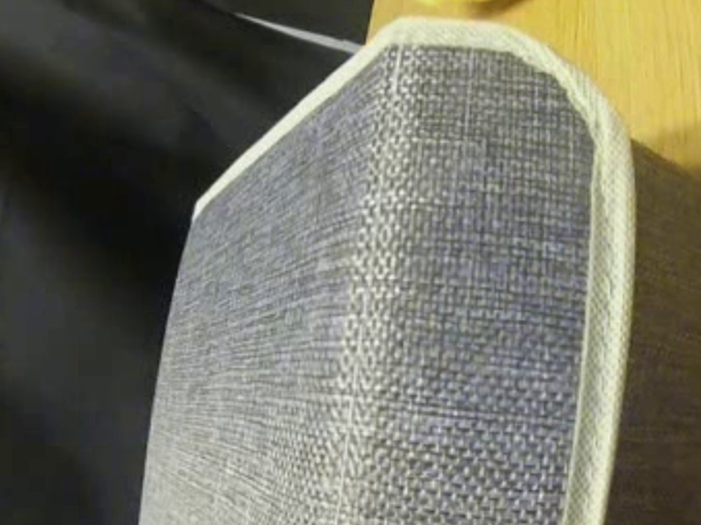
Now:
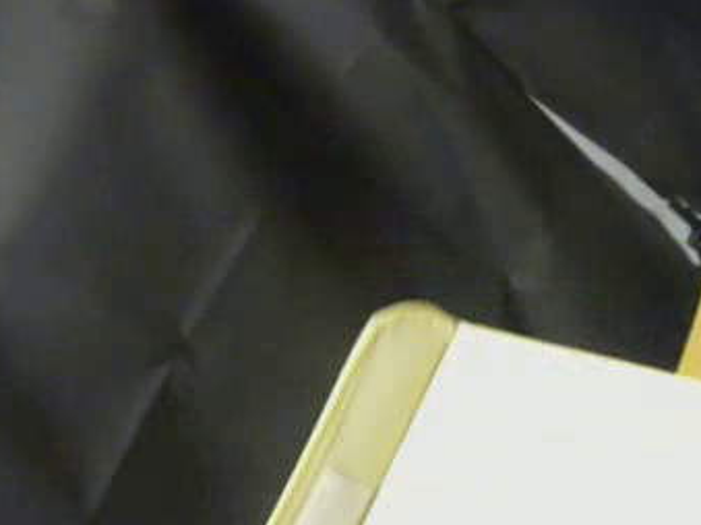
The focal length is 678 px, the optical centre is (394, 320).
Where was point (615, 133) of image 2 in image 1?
[322, 15]
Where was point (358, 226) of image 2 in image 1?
[92, 172]
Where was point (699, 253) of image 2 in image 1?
hidden
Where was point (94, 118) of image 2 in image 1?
out of view
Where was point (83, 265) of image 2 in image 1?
out of view
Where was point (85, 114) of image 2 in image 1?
out of view
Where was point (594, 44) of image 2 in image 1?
out of view
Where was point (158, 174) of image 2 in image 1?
out of view
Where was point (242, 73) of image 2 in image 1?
out of view
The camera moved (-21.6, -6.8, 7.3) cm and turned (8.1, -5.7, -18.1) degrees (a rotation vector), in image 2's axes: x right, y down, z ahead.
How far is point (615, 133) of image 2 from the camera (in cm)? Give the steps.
In image 1: (322, 15)
Lens distortion: too large to triangulate
Estimated depth ≈ 99.4 cm
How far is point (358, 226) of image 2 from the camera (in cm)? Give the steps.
In image 1: (92, 172)
Lens distortion: too large to triangulate
Estimated depth ≈ 86.0 cm
